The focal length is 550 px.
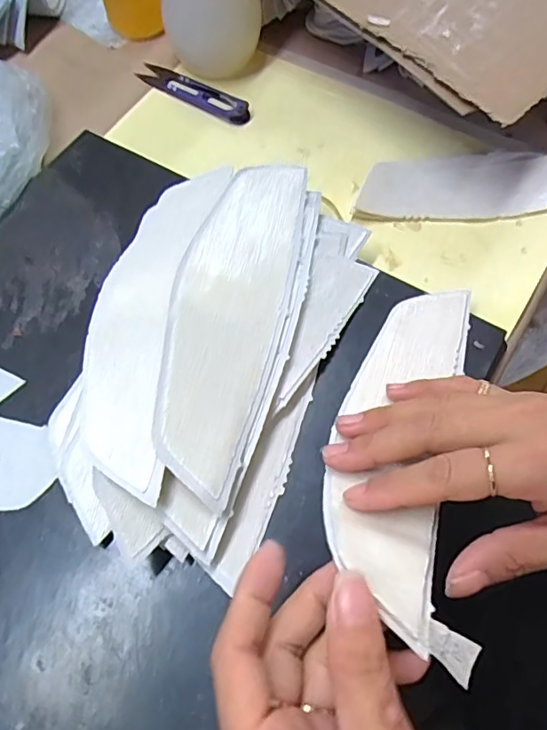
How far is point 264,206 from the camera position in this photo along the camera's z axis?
305mm

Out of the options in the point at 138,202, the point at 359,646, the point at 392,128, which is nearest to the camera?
the point at 359,646

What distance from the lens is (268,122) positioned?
403 mm

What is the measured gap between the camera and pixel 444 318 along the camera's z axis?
0.993 feet

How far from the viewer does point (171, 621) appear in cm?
25.1

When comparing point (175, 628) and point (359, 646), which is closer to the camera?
point (359, 646)

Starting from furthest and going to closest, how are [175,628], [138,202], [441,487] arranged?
[138,202] > [175,628] > [441,487]

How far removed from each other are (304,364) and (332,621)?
5.17 inches

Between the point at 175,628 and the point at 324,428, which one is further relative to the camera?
the point at 324,428

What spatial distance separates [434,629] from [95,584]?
154 millimetres

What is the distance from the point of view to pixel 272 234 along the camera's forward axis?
0.30 meters

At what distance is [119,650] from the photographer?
0.25 m

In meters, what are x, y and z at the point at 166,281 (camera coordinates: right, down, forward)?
(-0.053, -0.042, 0.271)

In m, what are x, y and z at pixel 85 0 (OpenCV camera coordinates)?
(-0.159, -0.309, 0.464)

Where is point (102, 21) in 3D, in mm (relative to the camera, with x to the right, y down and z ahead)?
(-140, -281, 448)

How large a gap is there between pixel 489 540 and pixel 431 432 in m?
0.05

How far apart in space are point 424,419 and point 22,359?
8.53 inches

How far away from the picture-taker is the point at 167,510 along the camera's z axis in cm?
24.5

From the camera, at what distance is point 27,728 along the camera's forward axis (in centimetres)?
23.4

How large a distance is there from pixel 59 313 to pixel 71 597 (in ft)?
0.51

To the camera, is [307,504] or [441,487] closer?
[441,487]

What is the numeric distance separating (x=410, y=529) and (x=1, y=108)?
0.35 metres

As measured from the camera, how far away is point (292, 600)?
0.21 m
